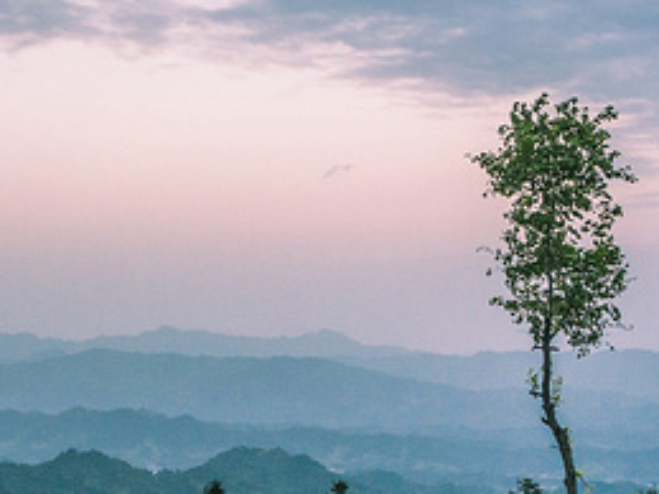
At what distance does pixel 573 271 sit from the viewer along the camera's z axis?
22.8 meters

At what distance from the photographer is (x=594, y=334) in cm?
2288

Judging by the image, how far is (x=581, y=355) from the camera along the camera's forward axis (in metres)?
23.0

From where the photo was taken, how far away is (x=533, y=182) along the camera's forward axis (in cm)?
2296
